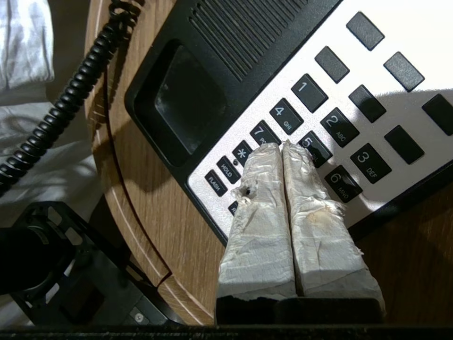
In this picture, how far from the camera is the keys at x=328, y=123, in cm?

12.9

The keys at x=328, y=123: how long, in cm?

1.5

